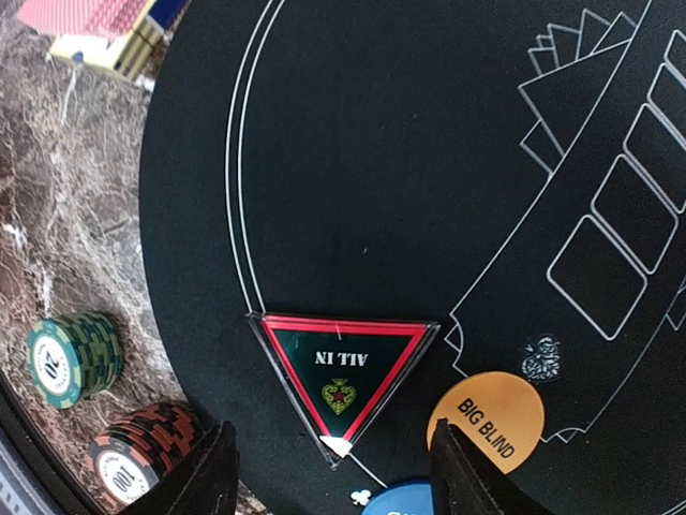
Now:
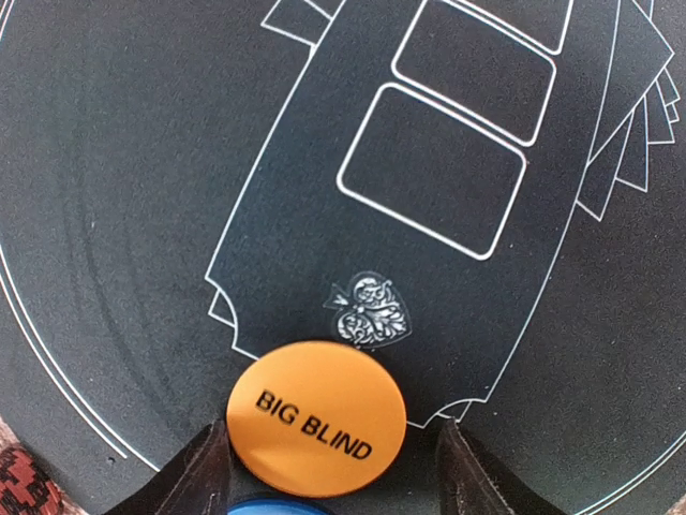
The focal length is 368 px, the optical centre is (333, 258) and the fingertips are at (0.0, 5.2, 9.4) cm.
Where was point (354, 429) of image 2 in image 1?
[509, 435]
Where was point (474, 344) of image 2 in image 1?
[590, 392]
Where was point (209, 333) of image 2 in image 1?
[440, 352]
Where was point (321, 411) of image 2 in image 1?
[495, 419]
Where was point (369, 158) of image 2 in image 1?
[567, 262]
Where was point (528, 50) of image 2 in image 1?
[664, 208]
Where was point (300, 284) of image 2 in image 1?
[509, 333]
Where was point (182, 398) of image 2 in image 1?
[408, 390]
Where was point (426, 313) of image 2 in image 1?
[571, 367]
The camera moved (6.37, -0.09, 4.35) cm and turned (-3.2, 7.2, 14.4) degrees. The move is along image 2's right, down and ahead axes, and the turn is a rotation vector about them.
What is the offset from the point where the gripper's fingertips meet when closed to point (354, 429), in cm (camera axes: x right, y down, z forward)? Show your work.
Same point in image 1: (509, 435)
Lens distortion: too large to triangulate
Estimated depth ~ 9.1 cm
Right of the camera ~ 0.6 cm
Down from the camera ~ 4.6 cm
Offset = (right, down, depth) - fingertips = (0.6, 4.6, 9.1) - (0.0, 5.2, 9.4) = (0.6, -0.6, -0.3) cm
Between the fingers? yes
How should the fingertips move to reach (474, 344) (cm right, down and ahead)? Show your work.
Same point in image 1: (590, 392)
Lens distortion: too large to triangulate
Estimated depth ~ 9.5 cm
Right of the camera ~ 3.9 cm
Down from the camera ~ 2.4 cm
Offset = (right, down, depth) - fingertips = (3.9, 2.4, 9.5) - (0.0, 5.2, 9.4) = (3.9, -2.8, 0.1) cm
Between the fingers? no
